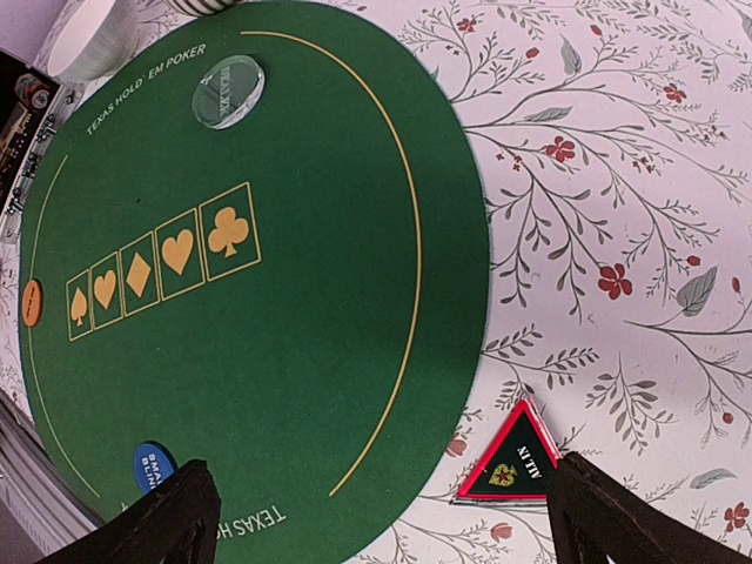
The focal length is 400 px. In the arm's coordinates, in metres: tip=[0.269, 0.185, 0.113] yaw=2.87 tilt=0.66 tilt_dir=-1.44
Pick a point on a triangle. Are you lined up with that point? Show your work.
Triangle: pixel (512, 472)
Where the gripper would land, going straight down: (442, 415)
Offset right in the image ≈ 0.036 m
Offset up in the image ≈ -0.031 m
Image right, in the arm's axes = (cos(yaw), sin(yaw)) = (cos(2.87), sin(2.87)) = (-0.963, 0.268)
Image up, in the arm's axes = (-sin(yaw), cos(yaw)) = (-0.268, -0.963)
Move = offset right · image right + offset up · image up = 0.036 · (-0.963, 0.268) + (-0.031) · (-0.268, -0.963) = (-0.026, 0.040) m
Target = tip + move = (0.269, 0.185) + (-0.026, 0.040) = (0.243, 0.225) m
Length of the move = √((-0.026)² + 0.040²) = 0.048 m
Lined up (within 0.02 m)? 0.048 ≥ 0.02, so no
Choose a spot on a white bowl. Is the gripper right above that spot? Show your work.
White bowl: pixel (98, 40)
Where the gripper would land, going straight down: (442, 415)
Offset right in the image ≈ -0.280 m
Offset up in the image ≈ 0.303 m
Image right, in the arm's axes = (cos(yaw), sin(yaw)) = (cos(2.87), sin(2.87)) = (-0.963, 0.268)
Image up, in the arm's axes = (-sin(yaw), cos(yaw)) = (-0.268, -0.963)
Move = offset right · image right + offset up · image up = -0.280 · (-0.963, 0.268) + 0.303 · (-0.268, -0.963) = (0.188, -0.367) m
Target = tip + move = (0.269, 0.185) + (0.188, -0.367) = (0.457, -0.182) m
Length of the move = √(0.188² + (-0.367)²) = 0.412 m
Lined up (within 0.02 m)? 0.412 ≥ 0.02, so no
